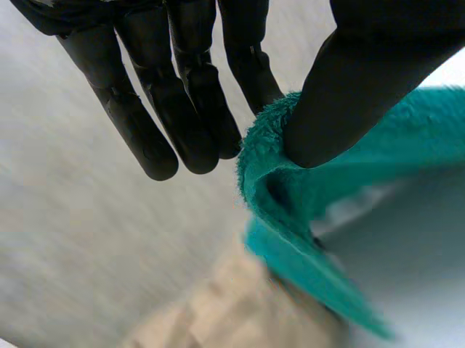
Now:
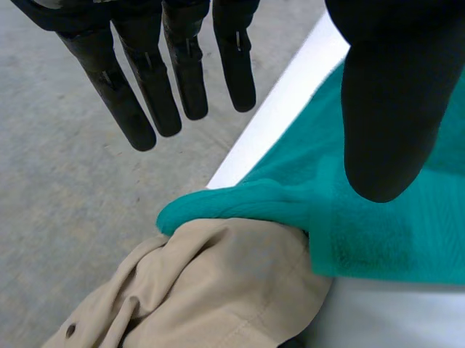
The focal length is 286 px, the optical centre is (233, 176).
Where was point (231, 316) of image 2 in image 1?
[247, 338]
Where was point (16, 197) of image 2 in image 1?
[79, 216]
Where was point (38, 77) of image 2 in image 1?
[99, 119]
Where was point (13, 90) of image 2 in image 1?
[81, 130]
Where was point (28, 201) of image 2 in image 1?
[87, 220]
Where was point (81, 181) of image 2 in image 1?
[128, 204]
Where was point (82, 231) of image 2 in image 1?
[127, 246]
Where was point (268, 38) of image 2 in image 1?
[293, 77]
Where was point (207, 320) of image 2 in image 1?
[230, 338]
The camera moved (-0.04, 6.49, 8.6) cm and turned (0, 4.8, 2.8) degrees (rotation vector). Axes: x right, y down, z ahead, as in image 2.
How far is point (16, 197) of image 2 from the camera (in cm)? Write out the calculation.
Match in image 1: (79, 216)
Lens distortion: small
Without the rotation = (79, 216) rotated by (0, -4.8, -2.8) degrees = (49, 226)
Shift in x = 49 - 16 = 33 px
Pixels from centre = 49 - 233 = -184 px
Depth = (focal length · move right - pixels from centre · move ahead) / shift = (286 · (-0.04) - (-184) · 8.6) / 33 = (-11.44 - (-1582.4)) / 33 = 1570.96 / 33 = 47.6 cm
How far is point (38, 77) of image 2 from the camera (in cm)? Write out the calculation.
Match in image 1: (99, 119)
Lens distortion: small
Without the rotation = (99, 119) rotated by (0, -4.8, -2.8) degrees = (66, 124)
Shift in y = 124 - 77 = 47 px
Pixels from centre = 124 - 176 = -52 px
Depth = (focal length · move down - pixels from centre · move ahead) / shift = (286 · 6.49 - (-52) · 8.6) / 47 = (1856.14 - (-447.2)) / 47 = 2303.34 / 47 = 49.0 cm
